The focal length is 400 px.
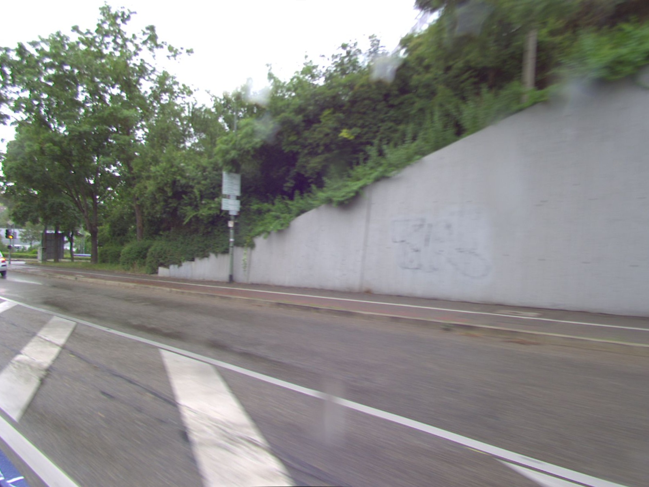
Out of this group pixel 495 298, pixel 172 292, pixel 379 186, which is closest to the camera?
pixel 495 298

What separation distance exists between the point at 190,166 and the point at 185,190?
3.26 ft

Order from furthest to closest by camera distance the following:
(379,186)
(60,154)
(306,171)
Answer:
(60,154), (306,171), (379,186)

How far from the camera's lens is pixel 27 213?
29.7 metres

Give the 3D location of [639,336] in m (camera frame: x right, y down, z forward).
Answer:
(5.67, 1.62, 7.62)

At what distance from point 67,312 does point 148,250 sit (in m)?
13.3

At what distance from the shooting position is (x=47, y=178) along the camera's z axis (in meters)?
25.6

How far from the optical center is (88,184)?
1079 inches

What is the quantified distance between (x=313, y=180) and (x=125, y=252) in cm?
1880

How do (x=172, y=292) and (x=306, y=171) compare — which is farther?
(x=306, y=171)

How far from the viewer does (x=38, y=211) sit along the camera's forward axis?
101 ft

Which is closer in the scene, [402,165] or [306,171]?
[402,165]

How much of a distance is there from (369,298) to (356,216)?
236cm

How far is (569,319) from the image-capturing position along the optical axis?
795 centimetres

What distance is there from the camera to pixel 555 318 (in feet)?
25.7

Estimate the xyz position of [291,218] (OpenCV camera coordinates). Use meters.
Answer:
(-1.14, -0.83, 13.91)

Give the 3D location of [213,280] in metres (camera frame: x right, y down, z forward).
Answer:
(-4.45, 1.42, 16.00)

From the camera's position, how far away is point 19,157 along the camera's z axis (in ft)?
75.9

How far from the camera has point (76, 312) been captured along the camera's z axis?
31.4 ft

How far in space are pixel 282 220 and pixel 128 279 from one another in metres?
9.29

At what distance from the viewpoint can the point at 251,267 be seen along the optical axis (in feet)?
48.0

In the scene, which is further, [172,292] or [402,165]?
[172,292]

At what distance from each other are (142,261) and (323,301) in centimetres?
1559
